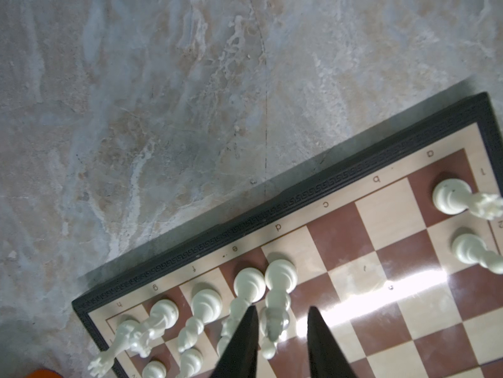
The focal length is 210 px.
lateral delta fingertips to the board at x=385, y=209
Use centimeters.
Right 6.1 centimeters.
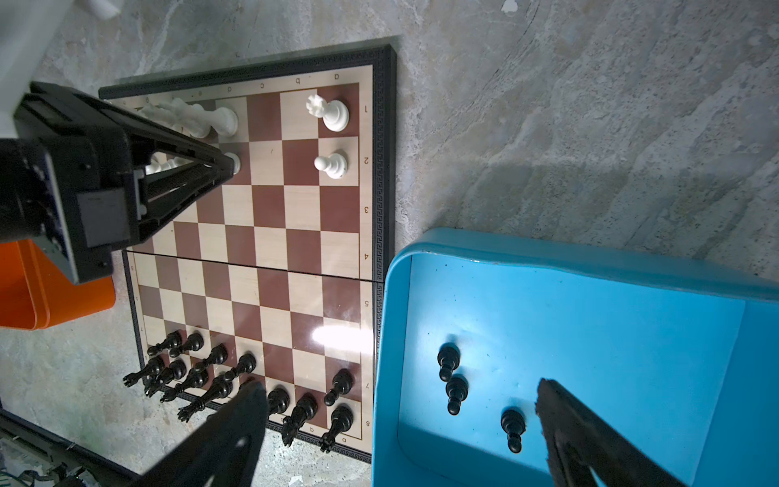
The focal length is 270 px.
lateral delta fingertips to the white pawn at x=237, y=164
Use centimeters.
Left 12.6 centimeters.
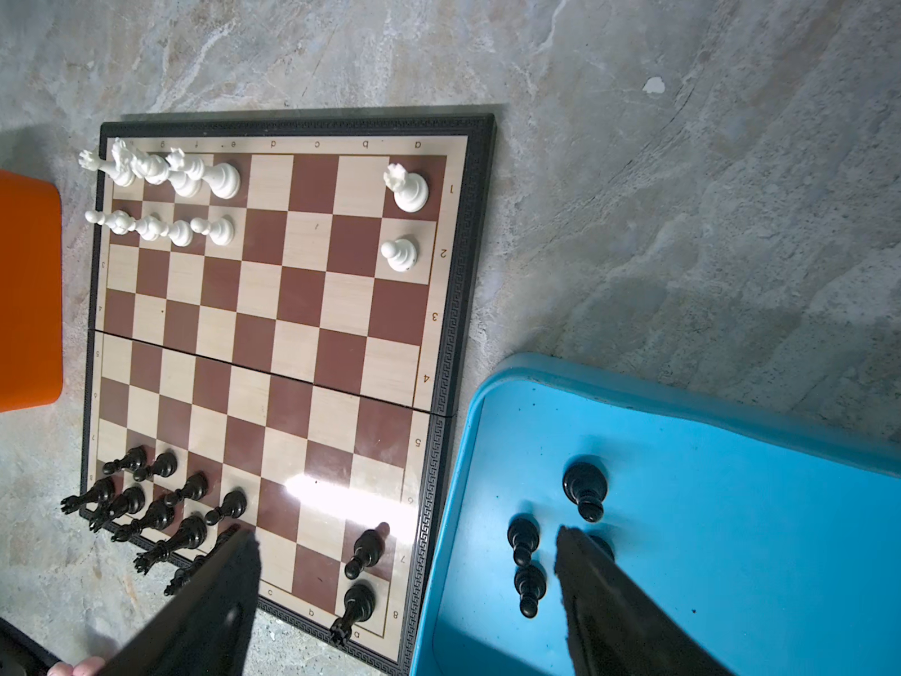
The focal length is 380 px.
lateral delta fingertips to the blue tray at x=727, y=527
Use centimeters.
Right 14.4 centimeters.
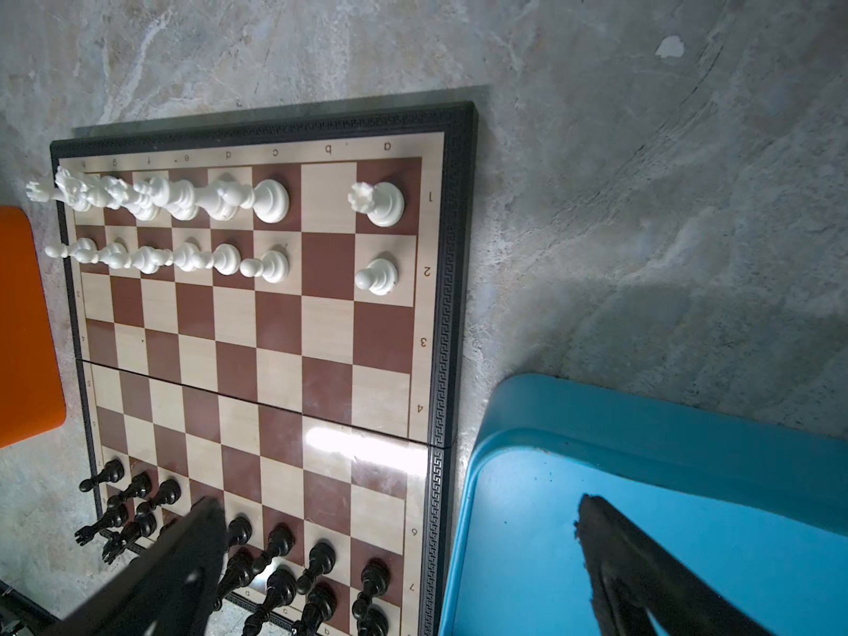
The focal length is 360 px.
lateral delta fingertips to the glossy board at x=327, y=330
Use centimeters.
Left 3.5 centimeters.
